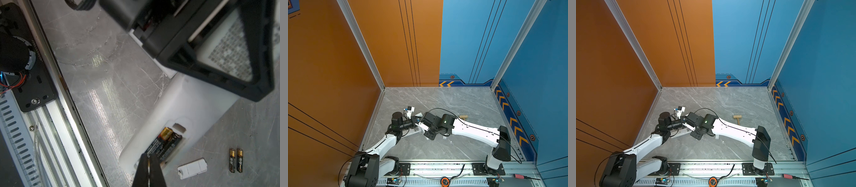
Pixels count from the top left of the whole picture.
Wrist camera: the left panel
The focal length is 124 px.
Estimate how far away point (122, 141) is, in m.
0.26
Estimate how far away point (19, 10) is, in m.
0.25
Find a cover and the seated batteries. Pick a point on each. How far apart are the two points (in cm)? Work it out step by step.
Cover: pixel (192, 168), depth: about 26.3 cm
Seated batteries: pixel (166, 143), depth: about 10.9 cm
Offset across the image: about 13.5 cm
Depth offset = 26.3 - 10.9 = 15.4 cm
Straight-line distance = sqrt(offset across the image^2 + depth offset^2) = sqrt(13.5^2 + 15.4^2) = 20.5 cm
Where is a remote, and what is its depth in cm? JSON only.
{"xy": [189, 100], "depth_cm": 9.4}
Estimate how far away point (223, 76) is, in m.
0.08
